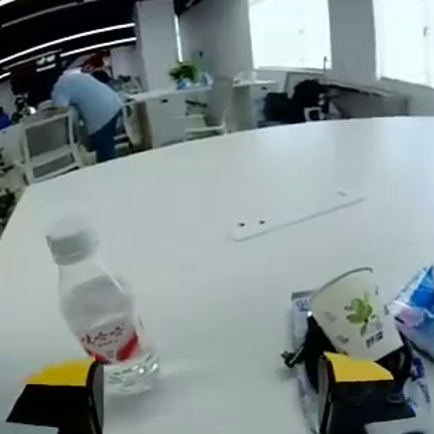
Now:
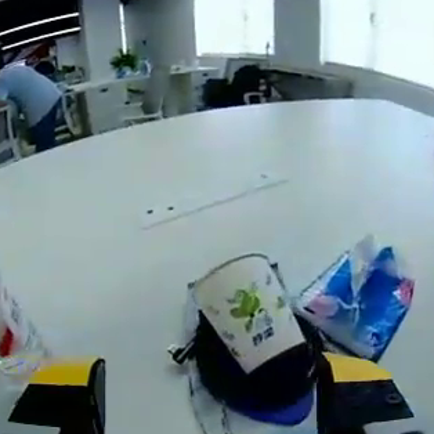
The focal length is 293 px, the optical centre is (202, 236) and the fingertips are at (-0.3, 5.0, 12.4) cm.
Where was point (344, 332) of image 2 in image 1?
[427, 339]
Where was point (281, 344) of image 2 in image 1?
[387, 347]
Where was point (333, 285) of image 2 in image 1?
[417, 298]
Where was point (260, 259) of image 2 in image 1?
[369, 272]
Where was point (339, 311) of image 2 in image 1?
[424, 321]
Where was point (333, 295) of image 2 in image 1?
[420, 306]
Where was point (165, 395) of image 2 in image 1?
[273, 397]
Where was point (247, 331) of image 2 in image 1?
[361, 335]
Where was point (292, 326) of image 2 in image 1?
[394, 332]
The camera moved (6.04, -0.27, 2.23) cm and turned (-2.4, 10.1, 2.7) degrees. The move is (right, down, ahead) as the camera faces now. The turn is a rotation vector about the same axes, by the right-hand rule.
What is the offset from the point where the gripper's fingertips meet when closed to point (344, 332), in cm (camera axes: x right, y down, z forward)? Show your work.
In image 1: (427, 339)
Lens distortion: too large to triangulate
Depth ≈ 23.3 cm
Right of the camera ≈ 12.9 cm
Down from the camera ≈ 8.7 cm
From the fingertips = (right, down, depth) - fingertips = (12.9, 8.7, 23.3) - (-0.3, 5.0, 12.4) = (13.2, 3.7, 10.9) cm
Between the fingers? no
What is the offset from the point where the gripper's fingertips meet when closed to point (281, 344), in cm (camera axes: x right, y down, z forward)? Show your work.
In image 1: (387, 347)
Lens distortion: too large to triangulate
Depth ≈ 19.0 cm
Right of the camera ≈ 5.5 cm
Down from the camera ≈ 7.6 cm
From the fingertips = (right, down, depth) - fingertips = (5.5, 7.6, 19.0) - (-0.3, 5.0, 12.4) = (5.8, 2.6, 6.6) cm
Between the fingers? no
